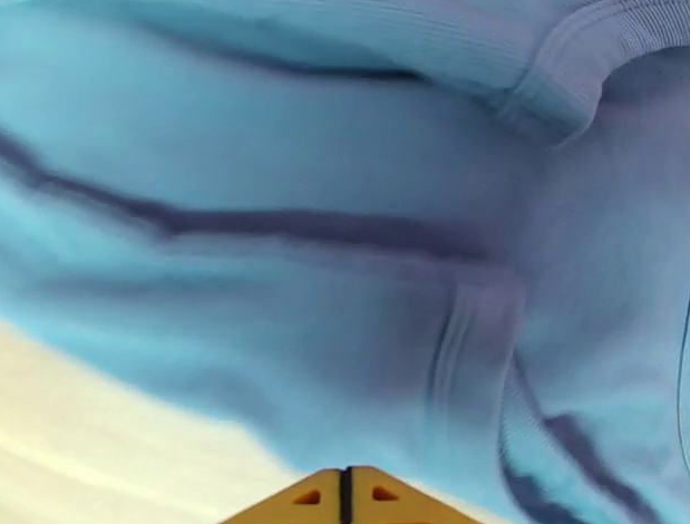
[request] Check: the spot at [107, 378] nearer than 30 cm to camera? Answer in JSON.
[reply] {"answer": true}
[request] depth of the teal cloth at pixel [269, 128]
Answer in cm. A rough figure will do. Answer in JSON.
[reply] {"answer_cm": 12}
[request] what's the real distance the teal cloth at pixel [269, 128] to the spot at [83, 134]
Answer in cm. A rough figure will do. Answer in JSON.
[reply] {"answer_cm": 6}
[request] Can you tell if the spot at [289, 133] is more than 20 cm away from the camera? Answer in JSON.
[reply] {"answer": false}
